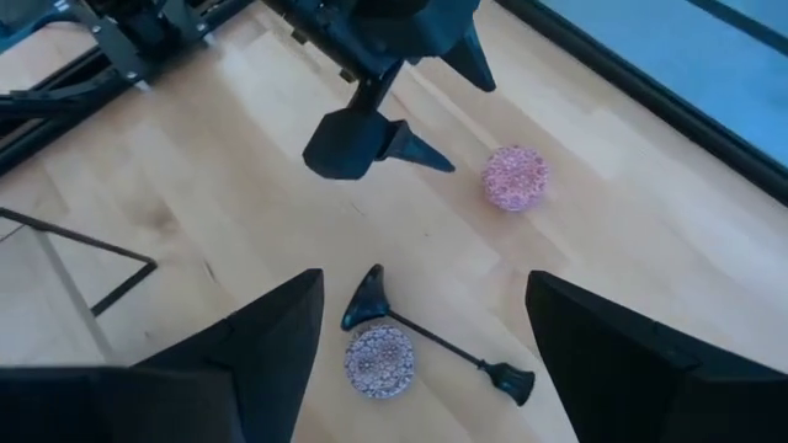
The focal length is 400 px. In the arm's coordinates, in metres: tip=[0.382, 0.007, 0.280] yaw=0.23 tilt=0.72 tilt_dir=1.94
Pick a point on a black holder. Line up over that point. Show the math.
Black holder: at (424, 335)
Where the gripper would land: (441, 343)
Offset right in the image ≈ -0.017 m
Offset up in the image ≈ 0.007 m
Image right, in the arm's axes = (cos(yaw), sin(yaw)) = (cos(0.23), sin(0.23)) = (0.974, 0.228)
Image up, in the arm's axes = (-sin(yaw), cos(yaw)) = (-0.228, 0.974)
Move = offset right × image right + offset up × image up = -0.017 × (0.974, 0.228) + 0.007 × (-0.228, 0.974) = (-0.018, 0.003) m
Goal = tip + move = (0.382, 0.007) + (-0.018, 0.003) = (0.364, 0.010) m
Distance to move = √((-0.018)² + 0.003²) = 0.018 m
Lined up already (within 0.02 m)? 0.018 < 0.02, so yes
